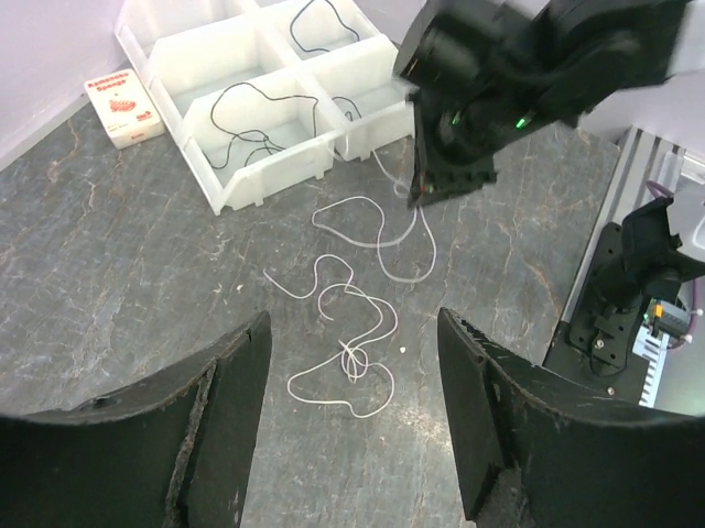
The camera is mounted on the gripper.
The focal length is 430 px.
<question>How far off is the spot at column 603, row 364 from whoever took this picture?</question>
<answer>The spot at column 603, row 364 sits about 19.7 in away.</answer>
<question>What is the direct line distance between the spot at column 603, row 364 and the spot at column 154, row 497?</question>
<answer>My estimate is 21.5 in.</answer>
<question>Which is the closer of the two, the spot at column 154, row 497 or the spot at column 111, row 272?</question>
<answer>It looks like the spot at column 154, row 497 is nearer.</answer>
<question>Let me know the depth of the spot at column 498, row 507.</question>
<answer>The depth is 3.4 in.</answer>
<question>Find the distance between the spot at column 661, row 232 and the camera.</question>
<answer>The depth is 16.7 in.</answer>
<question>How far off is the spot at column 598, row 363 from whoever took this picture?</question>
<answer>I'd say 19.8 in.</answer>
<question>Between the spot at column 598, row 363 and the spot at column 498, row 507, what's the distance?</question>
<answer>That's roughly 19.4 in.</answer>
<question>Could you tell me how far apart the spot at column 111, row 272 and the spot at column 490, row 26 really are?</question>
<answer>roughly 18.4 in</answer>
